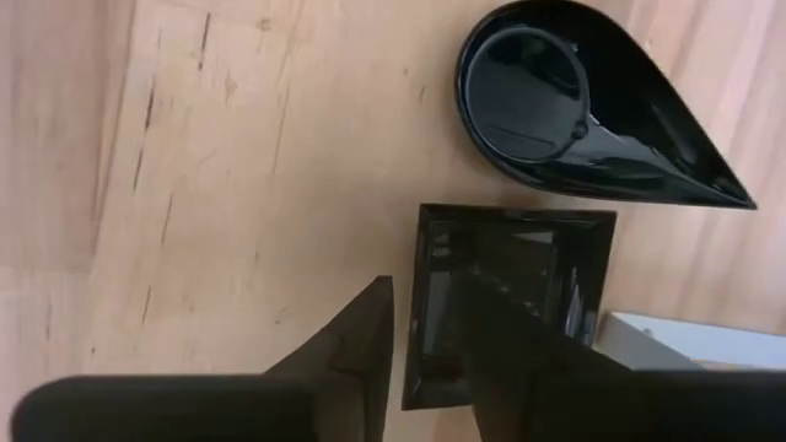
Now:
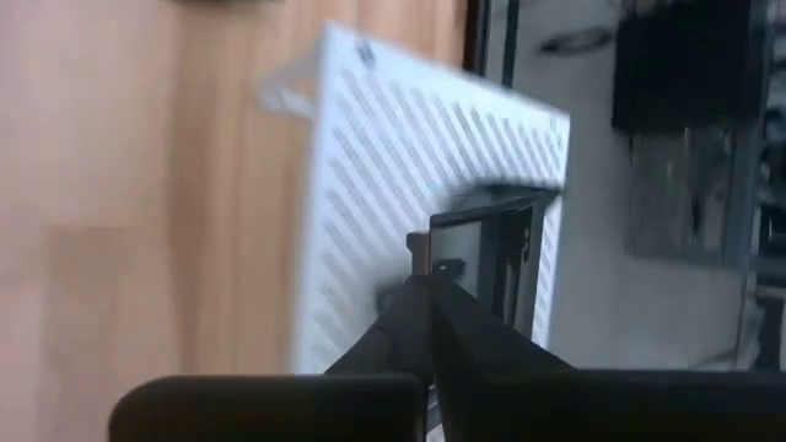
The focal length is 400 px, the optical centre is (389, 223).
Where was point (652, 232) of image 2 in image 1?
out of view
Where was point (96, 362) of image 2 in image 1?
out of view
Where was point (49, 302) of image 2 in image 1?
out of view
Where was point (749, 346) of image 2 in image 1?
out of view
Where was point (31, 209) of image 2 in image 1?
out of view
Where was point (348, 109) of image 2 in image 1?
out of view
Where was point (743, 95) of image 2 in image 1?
out of view
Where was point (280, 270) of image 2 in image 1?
out of view
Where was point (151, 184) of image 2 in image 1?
out of view
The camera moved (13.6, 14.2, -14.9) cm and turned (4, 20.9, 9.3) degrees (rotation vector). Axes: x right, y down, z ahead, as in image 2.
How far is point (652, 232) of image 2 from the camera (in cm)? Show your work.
In image 1: out of view, so can't triangulate
Estimated depth ≈ 230.0 cm
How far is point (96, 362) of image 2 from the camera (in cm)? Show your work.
In image 1: out of view, so can't triangulate
Estimated depth ≈ 27.1 cm
